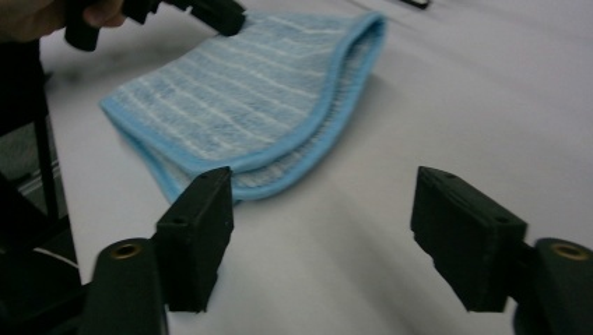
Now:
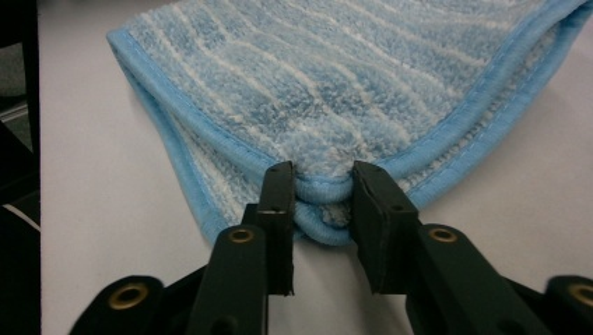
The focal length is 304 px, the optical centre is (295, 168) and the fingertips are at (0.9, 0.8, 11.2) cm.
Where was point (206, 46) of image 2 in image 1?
[162, 98]
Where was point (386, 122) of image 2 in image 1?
[277, 125]
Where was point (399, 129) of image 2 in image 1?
[285, 127]
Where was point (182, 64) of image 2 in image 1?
[146, 111]
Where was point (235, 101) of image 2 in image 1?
[181, 129]
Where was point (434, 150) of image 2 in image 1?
[308, 131]
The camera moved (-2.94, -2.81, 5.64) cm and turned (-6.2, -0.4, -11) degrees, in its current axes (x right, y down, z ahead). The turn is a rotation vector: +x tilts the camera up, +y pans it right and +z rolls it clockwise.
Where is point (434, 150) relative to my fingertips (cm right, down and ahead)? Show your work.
In image 1: (308, 131)
Lens distortion: small
Without the rotation = (308, 131) rotated by (6.2, 0.4, 11) degrees = (321, 101)
Disparity in x = 321 - 434 = -113 px
Pixels from centre = 321 - 295 = 26 px
Depth = (focal length * move right - pixels from centre * move ahead) / disparity = (304 * (-2.94) - 26 * 5.64) / (-113) = (-893.76 - 146.64) / (-113) = -1040.4 / (-113) = 9.2 cm
Right of the camera = (x - centre x) * depth / focal length = (434 - 295) * 9.2 / 304 = 4.2 cm
Down from the camera = (y - centre y) * depth / focal length = (150 - 168) * 9.2 / 304 = -0.5 cm
Offset = (right, down, depth) - fingertips = (4.2, -0.5, 9.2) - (0.9, 0.8, 11.2) = (3.3, -1.3, -2.0) cm
Between the fingers? no
